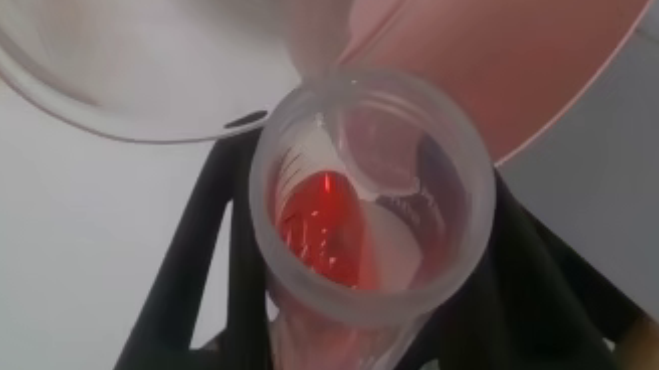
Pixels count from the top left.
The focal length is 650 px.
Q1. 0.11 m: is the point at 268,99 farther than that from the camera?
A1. Yes.

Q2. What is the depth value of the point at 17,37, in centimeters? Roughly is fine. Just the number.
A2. 18

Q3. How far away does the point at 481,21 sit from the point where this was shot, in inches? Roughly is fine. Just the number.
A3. 10

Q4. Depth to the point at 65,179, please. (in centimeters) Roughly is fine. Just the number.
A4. 23

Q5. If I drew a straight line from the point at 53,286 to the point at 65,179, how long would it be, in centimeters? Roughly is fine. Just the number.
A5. 6

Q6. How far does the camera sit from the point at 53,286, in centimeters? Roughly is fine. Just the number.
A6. 26

